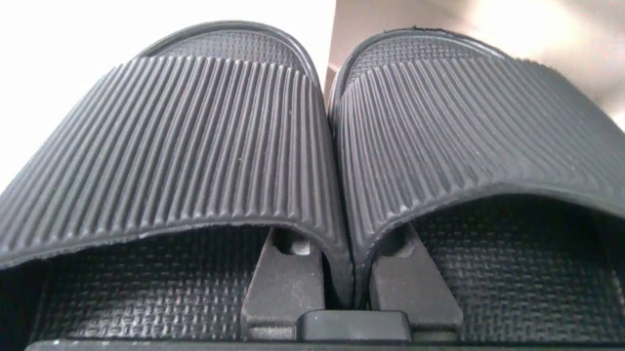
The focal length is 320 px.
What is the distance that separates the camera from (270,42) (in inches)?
6.34

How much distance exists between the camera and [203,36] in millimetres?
160

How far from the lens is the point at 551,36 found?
0.479 meters

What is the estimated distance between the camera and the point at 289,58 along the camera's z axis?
0.153 m

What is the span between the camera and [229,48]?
154mm

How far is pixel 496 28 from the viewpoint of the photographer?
522 mm

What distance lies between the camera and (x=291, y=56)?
0.511 ft
